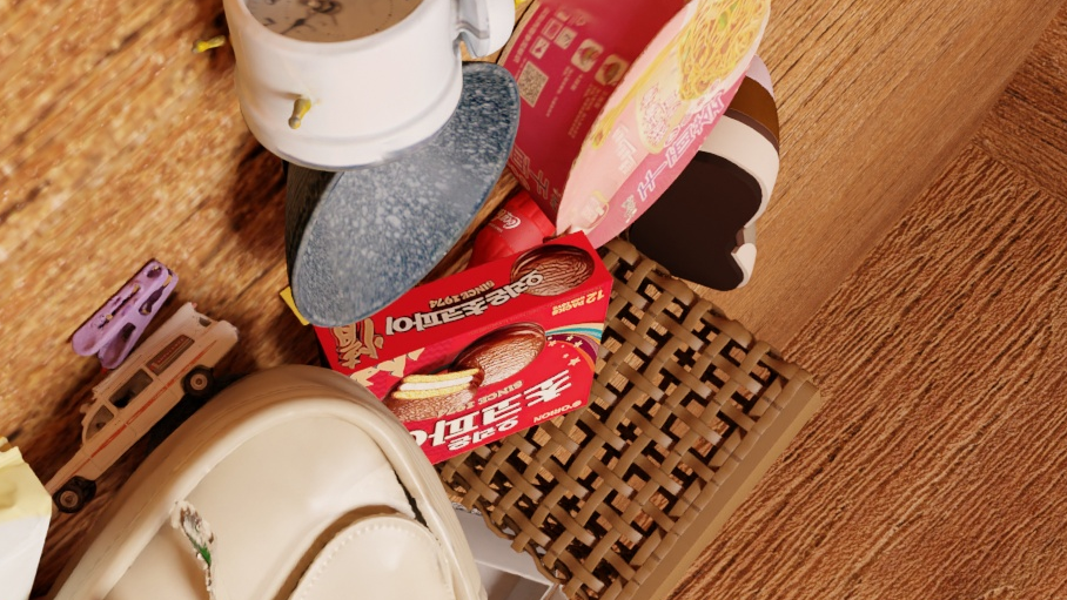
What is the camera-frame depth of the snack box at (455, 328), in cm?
60.6
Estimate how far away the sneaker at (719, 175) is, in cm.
88.3
